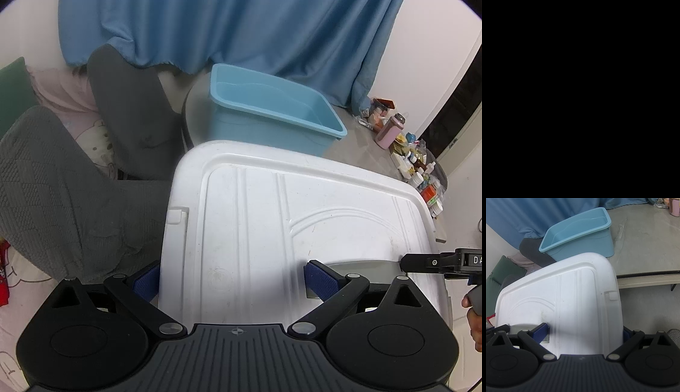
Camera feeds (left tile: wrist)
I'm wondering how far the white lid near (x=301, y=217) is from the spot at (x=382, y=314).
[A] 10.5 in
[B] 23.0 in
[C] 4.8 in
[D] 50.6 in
C
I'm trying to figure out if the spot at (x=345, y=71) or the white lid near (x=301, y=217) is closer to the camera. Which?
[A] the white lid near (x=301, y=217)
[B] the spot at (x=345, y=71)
A
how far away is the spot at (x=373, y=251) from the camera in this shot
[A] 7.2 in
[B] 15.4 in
A
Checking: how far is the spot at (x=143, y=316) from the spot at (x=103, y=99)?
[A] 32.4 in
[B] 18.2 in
A
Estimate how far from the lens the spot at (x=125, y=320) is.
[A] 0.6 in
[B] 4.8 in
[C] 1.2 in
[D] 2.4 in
D
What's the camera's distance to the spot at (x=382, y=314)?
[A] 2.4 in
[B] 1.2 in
A
